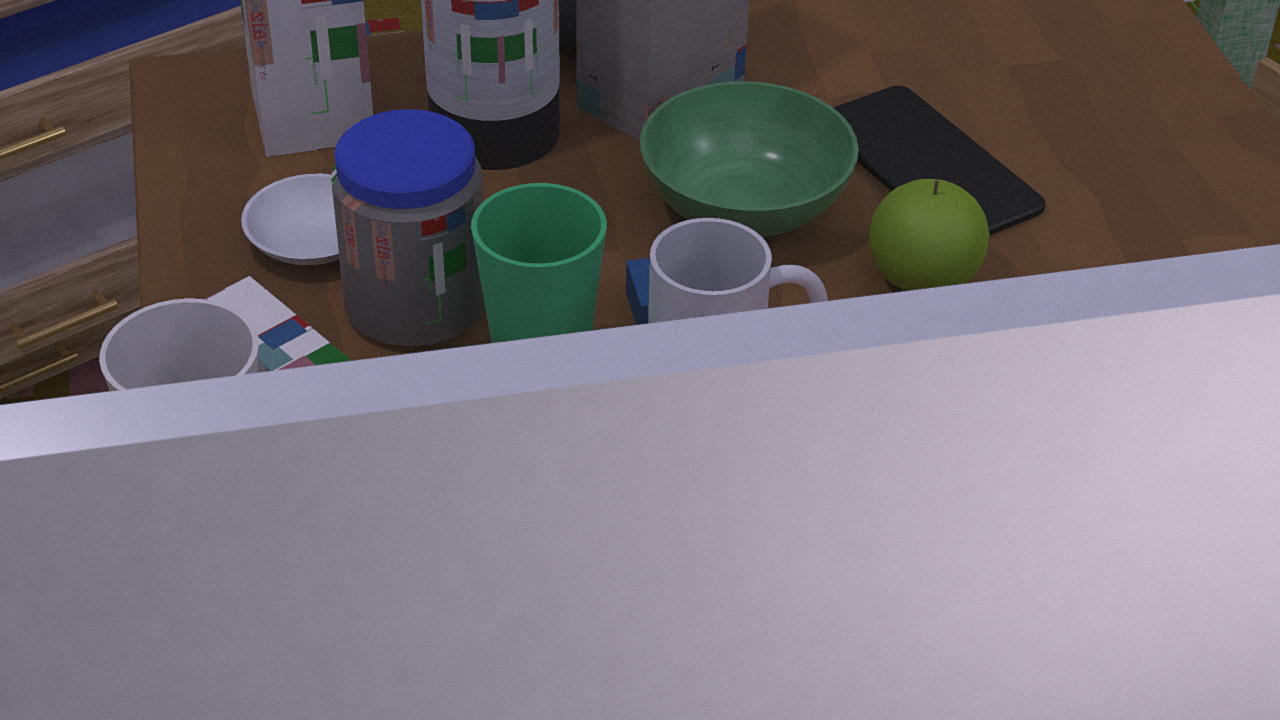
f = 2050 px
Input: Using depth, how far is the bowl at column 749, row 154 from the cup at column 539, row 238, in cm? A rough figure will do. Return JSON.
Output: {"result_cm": 23}
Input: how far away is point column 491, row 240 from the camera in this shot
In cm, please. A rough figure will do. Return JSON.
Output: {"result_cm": 116}
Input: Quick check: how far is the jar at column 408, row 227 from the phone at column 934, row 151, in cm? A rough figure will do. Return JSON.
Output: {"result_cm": 39}
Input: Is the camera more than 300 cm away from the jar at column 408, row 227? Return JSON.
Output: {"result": false}
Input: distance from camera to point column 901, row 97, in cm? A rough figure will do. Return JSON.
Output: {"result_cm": 141}
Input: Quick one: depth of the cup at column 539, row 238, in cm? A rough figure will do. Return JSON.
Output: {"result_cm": 118}
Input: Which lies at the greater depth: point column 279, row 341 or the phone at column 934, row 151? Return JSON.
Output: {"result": "phone at column 934, row 151"}
